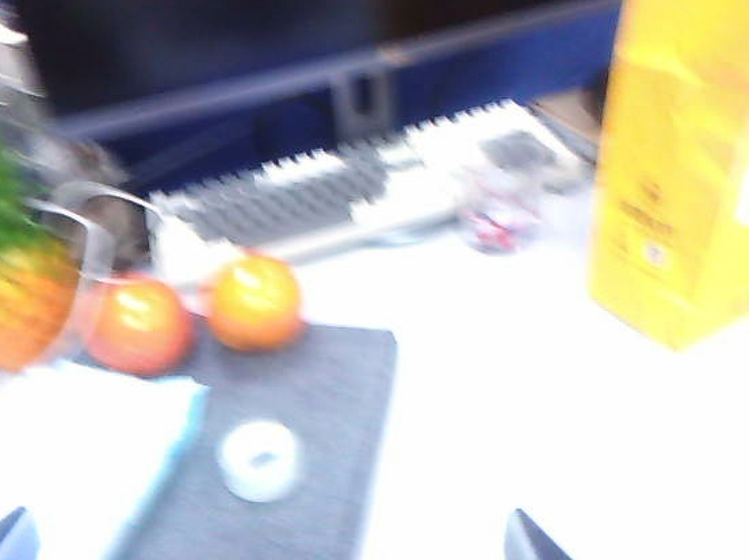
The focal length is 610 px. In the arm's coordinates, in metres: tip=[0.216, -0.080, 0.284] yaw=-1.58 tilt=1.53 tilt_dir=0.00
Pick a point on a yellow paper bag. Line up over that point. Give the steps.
Yellow paper bag: at (672, 199)
Where the gripper would land: below the picture
Offset right in the picture ≈ 0.205 m
Offset up in the picture ≈ 0.305 m
Picture right, in the arm's axes = (cos(yaw), sin(yaw)) = (cos(-1.58), sin(-1.58)) = (-0.009, -1.000)
Picture up, in the arm's axes = (-sin(yaw), cos(yaw)) = (1.000, -0.009)
Move = offset right × picture right + offset up × picture up = 0.205 × (-0.009, -1.000) + 0.305 × (1.000, -0.009) = (0.303, -0.208) m
Goal = tip + move = (0.216, -0.080) + (0.303, -0.208) = (0.519, -0.288) m
Distance to move = √(0.303² + (-0.208)²) = 0.368 m
Lined up before the move (within 0.02 m)? 0.368 ≥ 0.02, so no
